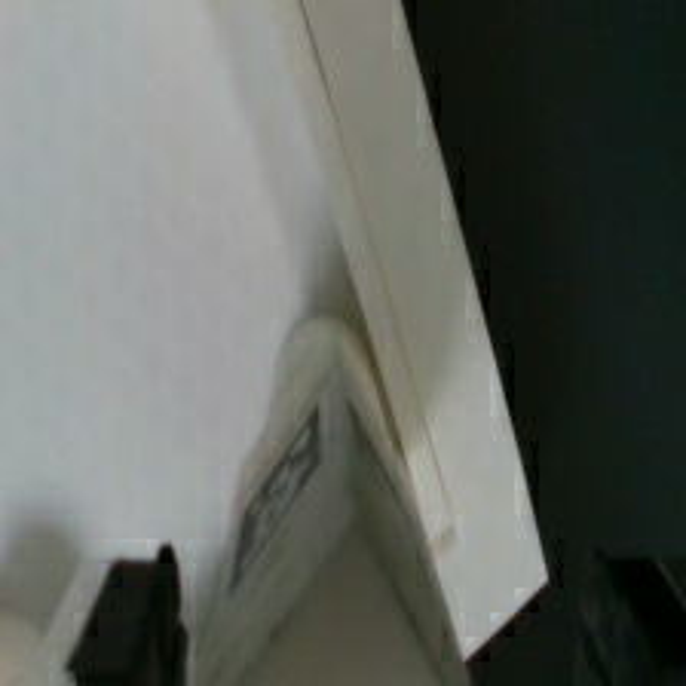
Tell me how much more distant pixel 620,537 is than pixel 68,197. Roughly is fine.
That's about 0.03 meters.
How far is pixel 222,255 from where the picture was taken? Roughly is fine.
Roughly 0.15 meters from the viewpoint.
How far off is pixel 274,393 from whoever took this picture? Roughly is fine.
About 0.14 meters from the camera.
